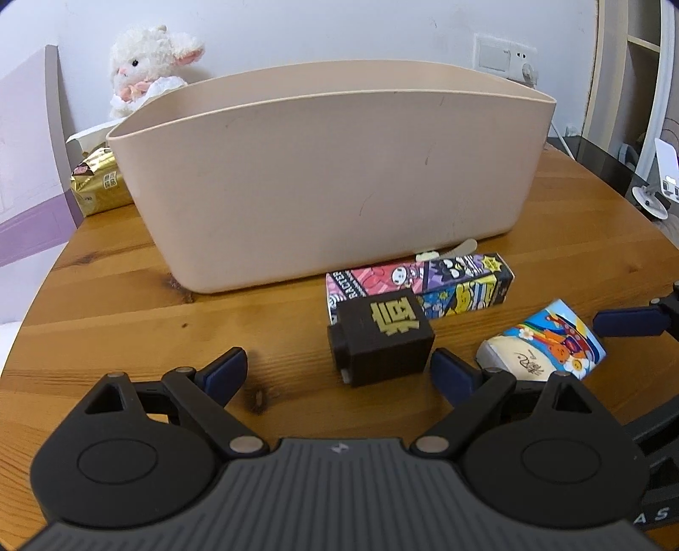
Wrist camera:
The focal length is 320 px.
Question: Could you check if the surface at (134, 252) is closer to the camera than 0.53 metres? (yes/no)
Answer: Yes.

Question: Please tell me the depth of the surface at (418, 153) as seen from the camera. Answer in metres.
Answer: Approximately 0.152 metres.

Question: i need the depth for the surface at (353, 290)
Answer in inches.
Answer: It's roughly 6.6 inches from the lens.

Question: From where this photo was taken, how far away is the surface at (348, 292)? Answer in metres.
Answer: It's about 0.168 metres away.

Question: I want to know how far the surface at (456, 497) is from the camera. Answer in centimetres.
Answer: That's 4.3 centimetres.

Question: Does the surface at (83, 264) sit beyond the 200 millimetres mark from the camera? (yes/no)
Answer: Yes.

